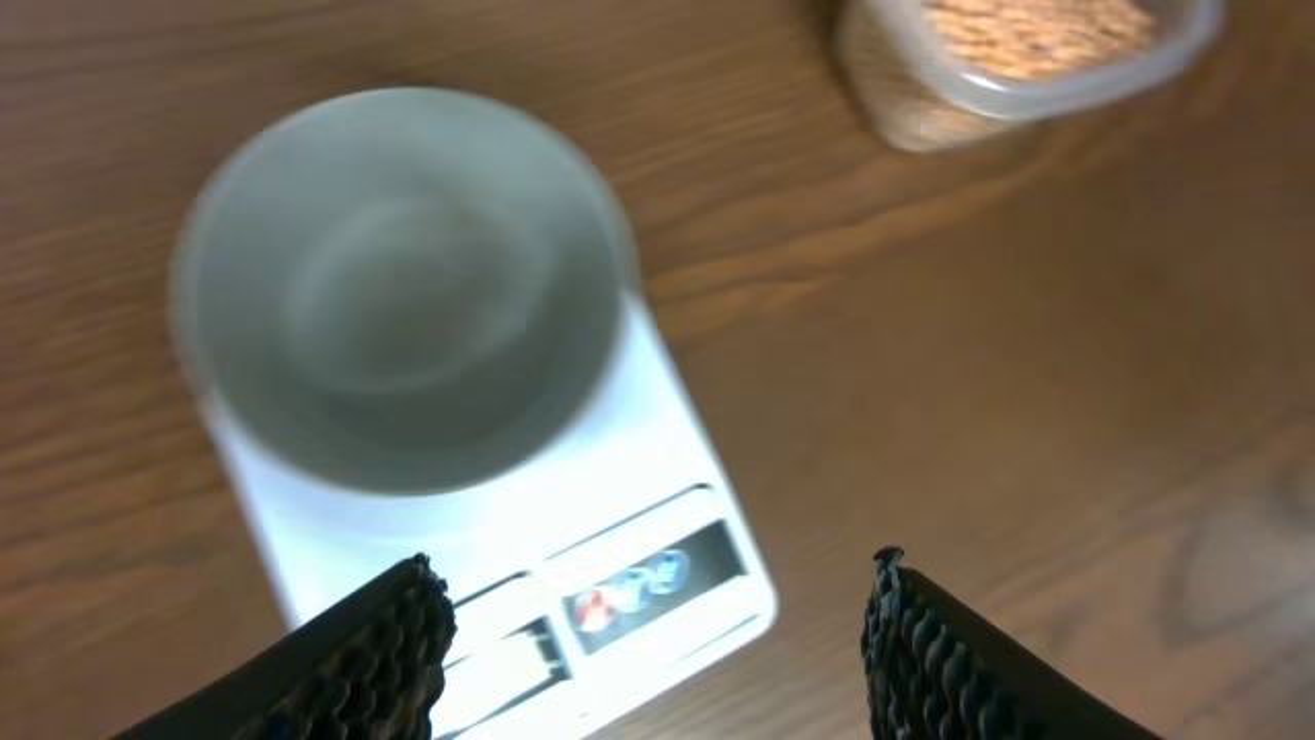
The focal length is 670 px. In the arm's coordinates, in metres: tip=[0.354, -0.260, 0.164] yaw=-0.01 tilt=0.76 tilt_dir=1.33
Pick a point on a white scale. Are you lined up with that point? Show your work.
White scale: pixel (582, 640)
Going straight down, the gripper lands at: (569, 577)
Gap right in the picture ≈ 0.006 m
Gap up in the picture ≈ -0.021 m
Picture right, in the arm's axes = (cos(yaw), sin(yaw)) = (cos(-0.01), sin(-0.01)) = (1.000, -0.010)
Picture up, in the arm's axes = (-sin(yaw), cos(yaw)) = (0.010, 1.000)
Move = gap right × picture right + gap up × picture up = 0.006 × (1.000, -0.010) + (-0.021) × (0.010, 1.000) = (0.006, -0.021) m
Goal = tip + move = (0.354, -0.260) + (0.006, -0.021) = (0.360, -0.281) m
Length of the move = √(0.006² + (-0.021)²) = 0.022 m
Lined up (within 0.02 m)? 0.022 ≥ 0.02, so no
